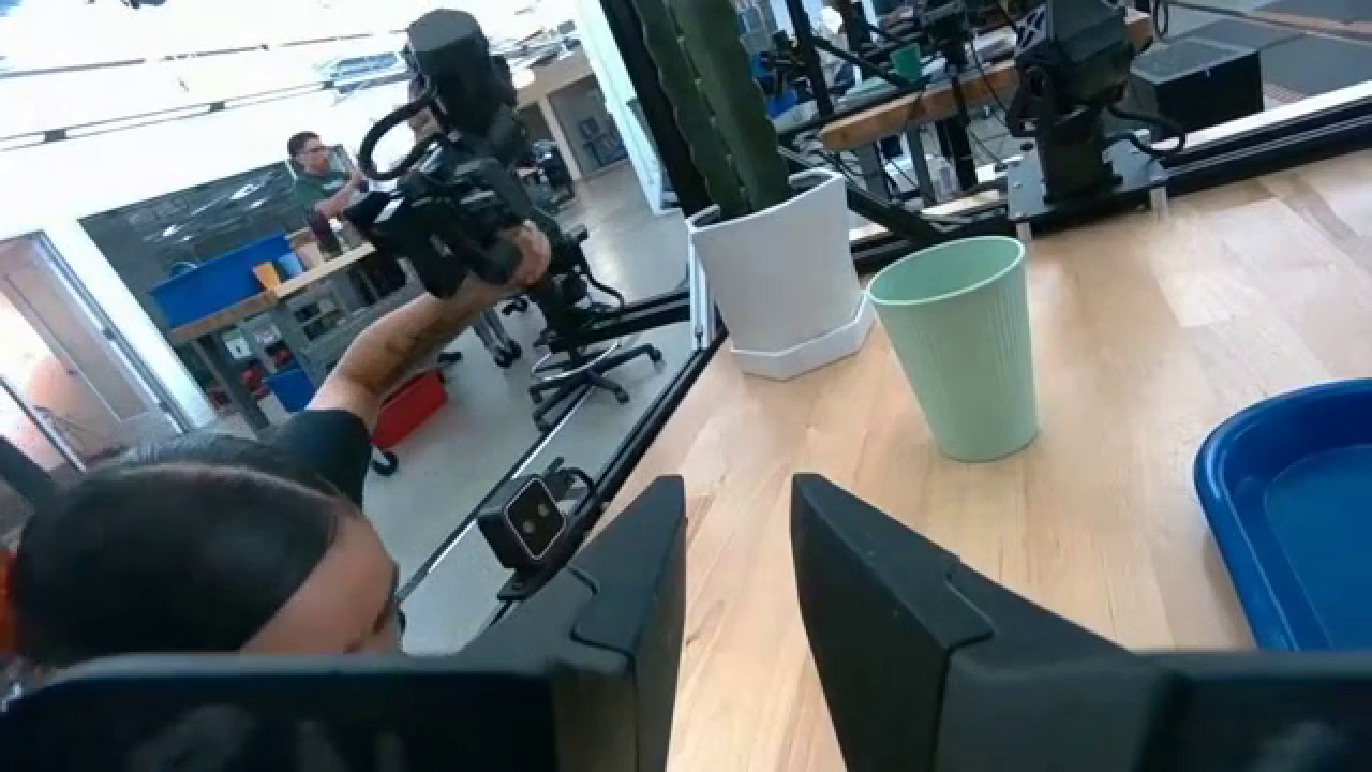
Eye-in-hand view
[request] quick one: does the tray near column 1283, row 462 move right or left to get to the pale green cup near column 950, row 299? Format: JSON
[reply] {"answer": "left"}
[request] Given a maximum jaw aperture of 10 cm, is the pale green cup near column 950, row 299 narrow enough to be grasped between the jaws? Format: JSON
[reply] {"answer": true}
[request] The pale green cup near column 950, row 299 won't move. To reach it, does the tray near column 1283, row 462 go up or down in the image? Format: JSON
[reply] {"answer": "up"}
